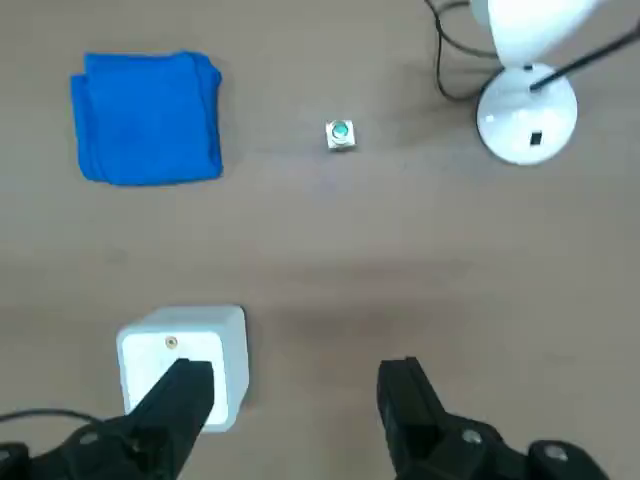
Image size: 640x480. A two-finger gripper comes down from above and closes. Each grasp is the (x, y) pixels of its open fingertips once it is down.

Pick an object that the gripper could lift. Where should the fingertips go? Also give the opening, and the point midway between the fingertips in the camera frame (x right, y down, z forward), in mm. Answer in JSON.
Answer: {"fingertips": [[320, 137], [360, 133]], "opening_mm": 56, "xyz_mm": [24, -149, 531]}

